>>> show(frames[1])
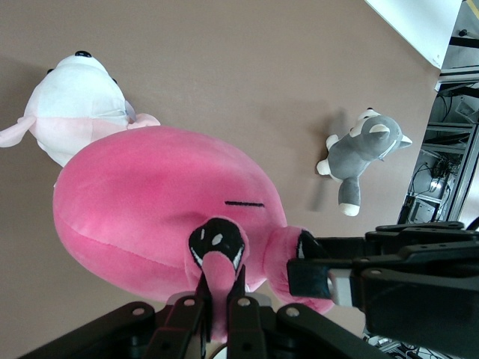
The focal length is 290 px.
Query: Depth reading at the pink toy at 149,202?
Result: Roughly 18 centimeters.
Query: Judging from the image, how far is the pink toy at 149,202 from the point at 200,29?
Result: That's roughly 44 centimeters.
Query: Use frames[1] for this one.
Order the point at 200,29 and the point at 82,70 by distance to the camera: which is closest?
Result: It looks like the point at 82,70 is nearer.
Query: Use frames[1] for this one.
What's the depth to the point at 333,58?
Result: 73 centimeters from the camera.
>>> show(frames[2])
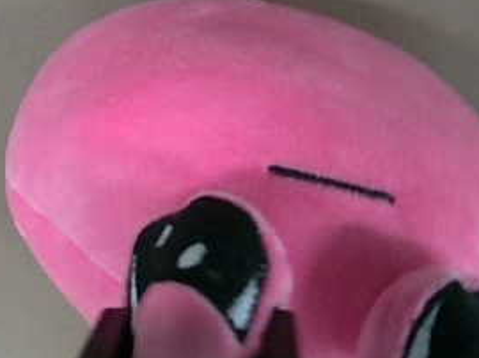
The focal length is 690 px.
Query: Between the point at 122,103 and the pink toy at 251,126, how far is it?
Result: Looks like 4 centimeters.
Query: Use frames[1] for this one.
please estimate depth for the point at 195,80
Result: Maybe 53 centimeters.
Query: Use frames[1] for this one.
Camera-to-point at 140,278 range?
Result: Around 18 centimeters.
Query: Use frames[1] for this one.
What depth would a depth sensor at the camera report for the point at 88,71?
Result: Somewhere near 31 centimeters.
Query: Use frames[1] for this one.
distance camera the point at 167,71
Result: 50 centimeters.
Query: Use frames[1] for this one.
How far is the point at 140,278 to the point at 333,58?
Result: My estimate is 73 centimeters.
